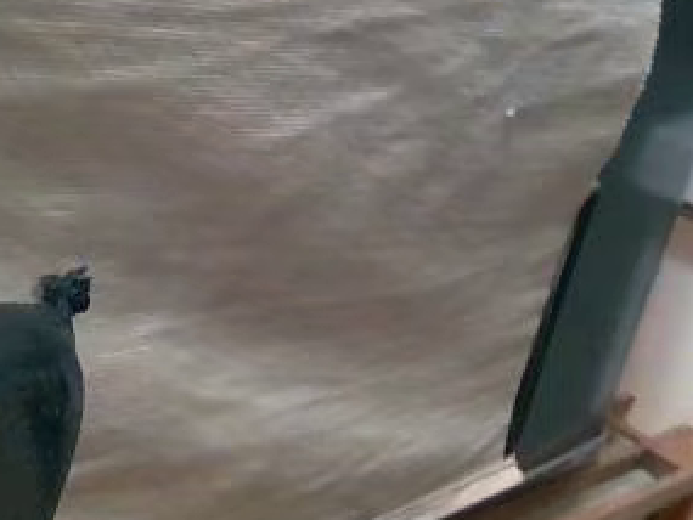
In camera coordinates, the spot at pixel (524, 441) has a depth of 43.2 cm.
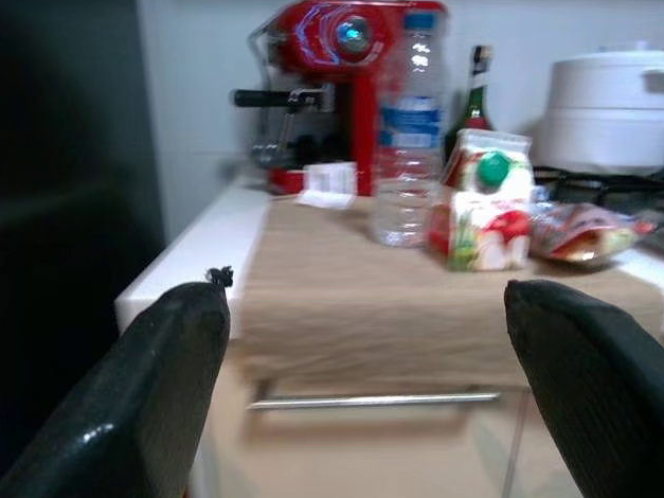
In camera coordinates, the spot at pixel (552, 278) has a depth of 36.9 cm.
